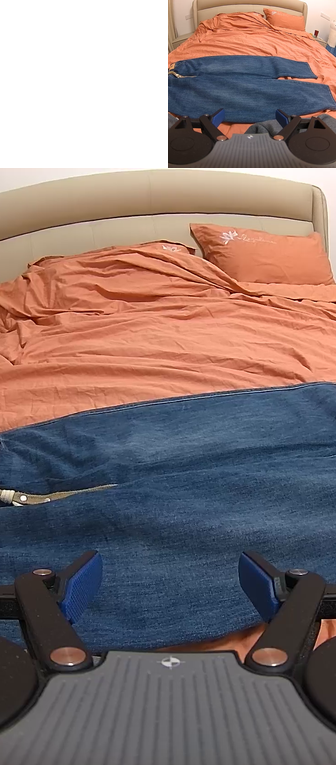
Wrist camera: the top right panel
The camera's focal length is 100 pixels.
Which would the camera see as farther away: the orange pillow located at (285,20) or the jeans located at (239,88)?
orange pillow
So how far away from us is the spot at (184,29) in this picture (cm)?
128.7
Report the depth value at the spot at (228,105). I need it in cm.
32.0
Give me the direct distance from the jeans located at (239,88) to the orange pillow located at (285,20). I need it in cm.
129.9
